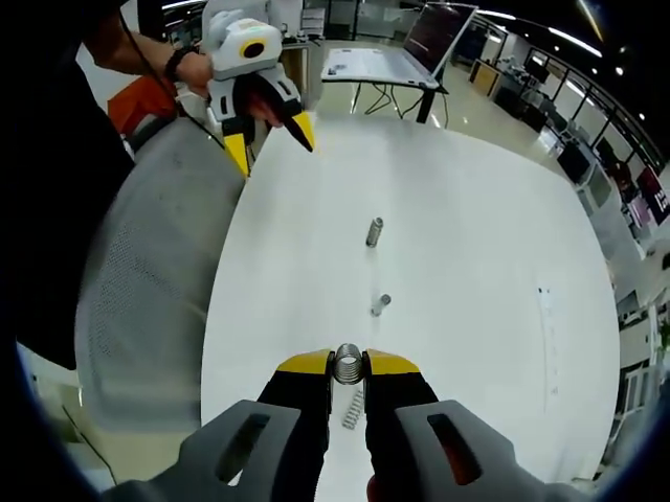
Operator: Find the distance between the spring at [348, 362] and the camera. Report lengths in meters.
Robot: Approximately 0.108 m.
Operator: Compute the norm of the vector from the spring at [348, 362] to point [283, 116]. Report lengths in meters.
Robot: Approximately 0.248 m.
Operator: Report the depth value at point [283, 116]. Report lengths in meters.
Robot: Approximately 0.210 m.
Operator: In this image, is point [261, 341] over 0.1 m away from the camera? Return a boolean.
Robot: True
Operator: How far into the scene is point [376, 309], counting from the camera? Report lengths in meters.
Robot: Approximately 0.260 m.
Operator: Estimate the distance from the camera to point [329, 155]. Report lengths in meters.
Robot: Approximately 0.415 m.
